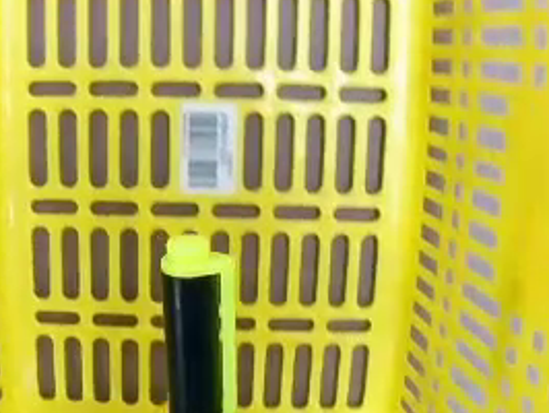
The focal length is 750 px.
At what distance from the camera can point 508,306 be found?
0.834ft

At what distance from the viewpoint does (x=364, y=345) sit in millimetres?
355

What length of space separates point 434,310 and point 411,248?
0.04m

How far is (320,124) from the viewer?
0.34 m

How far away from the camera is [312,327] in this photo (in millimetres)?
351

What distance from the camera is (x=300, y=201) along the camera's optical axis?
337mm

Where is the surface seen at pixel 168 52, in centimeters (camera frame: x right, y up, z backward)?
(-4.6, 6.8, -32.1)

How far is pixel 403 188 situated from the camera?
1.112ft

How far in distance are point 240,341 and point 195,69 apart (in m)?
0.13

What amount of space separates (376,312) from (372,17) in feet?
0.45

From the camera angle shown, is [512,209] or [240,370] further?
[240,370]

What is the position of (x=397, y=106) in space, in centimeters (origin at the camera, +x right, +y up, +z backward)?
(5.6, 4.5, -33.3)

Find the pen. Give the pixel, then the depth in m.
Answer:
[192, 403], 0.131 m

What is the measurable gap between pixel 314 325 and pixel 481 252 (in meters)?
0.10

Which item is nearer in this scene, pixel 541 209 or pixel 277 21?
pixel 541 209

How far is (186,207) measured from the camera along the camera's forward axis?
33.3 centimetres

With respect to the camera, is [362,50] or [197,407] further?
[362,50]

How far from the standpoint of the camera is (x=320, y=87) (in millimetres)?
331
